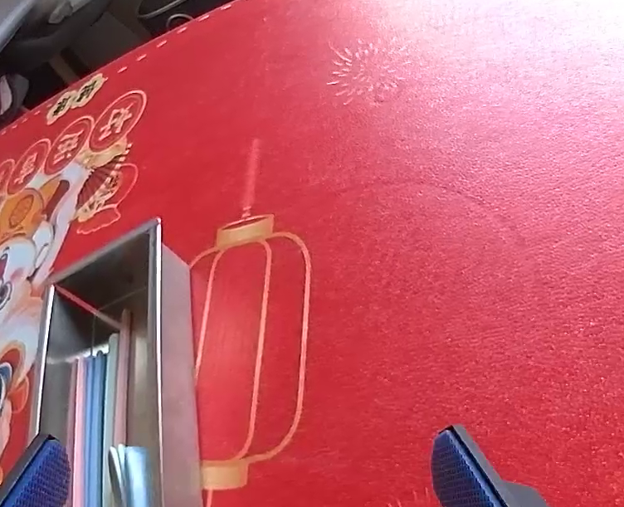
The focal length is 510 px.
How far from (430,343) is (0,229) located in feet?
1.51

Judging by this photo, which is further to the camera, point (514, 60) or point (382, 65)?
point (382, 65)

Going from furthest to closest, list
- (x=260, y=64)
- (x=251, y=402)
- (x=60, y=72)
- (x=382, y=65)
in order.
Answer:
1. (x=60, y=72)
2. (x=260, y=64)
3. (x=382, y=65)
4. (x=251, y=402)

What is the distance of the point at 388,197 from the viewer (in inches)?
10.75

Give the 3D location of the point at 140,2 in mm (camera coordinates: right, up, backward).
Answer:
(-413, 657, -1152)

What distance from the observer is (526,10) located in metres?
0.31

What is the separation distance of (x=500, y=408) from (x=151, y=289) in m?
0.17

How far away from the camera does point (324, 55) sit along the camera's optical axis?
0.37 m

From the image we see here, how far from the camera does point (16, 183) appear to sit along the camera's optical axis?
510 mm

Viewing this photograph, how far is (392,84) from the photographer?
0.32 m

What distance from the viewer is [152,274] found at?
257 millimetres

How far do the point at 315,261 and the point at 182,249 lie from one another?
3.84 inches

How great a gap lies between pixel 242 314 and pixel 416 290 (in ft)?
0.31

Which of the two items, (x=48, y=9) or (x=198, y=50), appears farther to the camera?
(x=48, y=9)

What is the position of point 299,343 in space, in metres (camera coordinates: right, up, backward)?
(-0.006, -0.043, -0.247)

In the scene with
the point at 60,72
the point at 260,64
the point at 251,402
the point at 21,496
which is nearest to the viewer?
the point at 21,496

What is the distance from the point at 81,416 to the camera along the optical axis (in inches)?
10.61

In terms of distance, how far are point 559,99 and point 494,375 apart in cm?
16.3

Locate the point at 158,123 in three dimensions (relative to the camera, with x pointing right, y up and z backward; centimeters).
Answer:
(-13.1, 11.6, -42.3)

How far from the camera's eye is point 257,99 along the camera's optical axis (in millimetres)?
375

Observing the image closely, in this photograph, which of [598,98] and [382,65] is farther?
[382,65]

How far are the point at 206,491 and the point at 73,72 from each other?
3.891 feet

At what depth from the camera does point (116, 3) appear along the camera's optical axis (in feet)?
3.72
